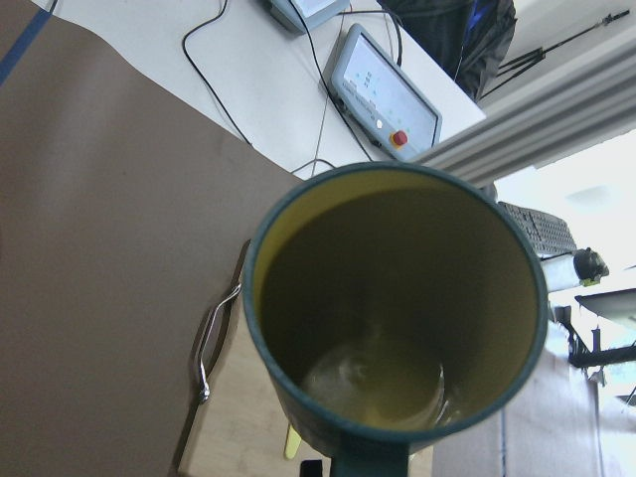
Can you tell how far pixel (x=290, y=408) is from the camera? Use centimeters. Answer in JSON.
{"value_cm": 10.4}

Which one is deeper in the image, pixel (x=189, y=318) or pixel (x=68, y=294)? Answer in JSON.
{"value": "pixel (x=189, y=318)"}

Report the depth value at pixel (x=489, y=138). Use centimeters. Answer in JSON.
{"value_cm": 45.2}

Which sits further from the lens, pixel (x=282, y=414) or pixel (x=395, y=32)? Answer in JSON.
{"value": "pixel (x=395, y=32)"}

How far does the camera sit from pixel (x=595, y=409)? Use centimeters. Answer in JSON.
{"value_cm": 103.4}

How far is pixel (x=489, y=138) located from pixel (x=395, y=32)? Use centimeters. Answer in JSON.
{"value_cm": 77.7}

